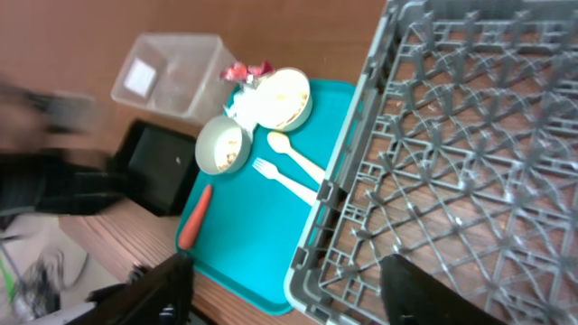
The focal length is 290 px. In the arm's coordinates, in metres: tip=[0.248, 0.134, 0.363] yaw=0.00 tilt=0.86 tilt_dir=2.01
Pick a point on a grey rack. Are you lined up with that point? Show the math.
Grey rack: at (448, 192)
Going straight down, the gripper lands at: (404, 263)
Gap right in the picture ~ 0.068 m
Gap up in the picture ~ 0.092 m
Picture right, in the arm's axes = (cos(yaw), sin(yaw)) = (cos(0.00), sin(0.00)) = (1.000, 0.000)
Picture up, in the arm's axes = (-sin(yaw), cos(yaw)) = (0.000, 1.000)
Move = gap right * picture right + gap up * picture up = 0.068 * (1.000, 0.000) + 0.092 * (0.000, 1.000) = (0.068, 0.092) m
Goal = tip + move = (0.248, 0.134) + (0.068, 0.092) = (0.316, 0.226) m
Length of the move = sqrt(0.068**2 + 0.092**2) = 0.114 m
Lined up (within 0.02 m)? 0.114 >= 0.02, so no
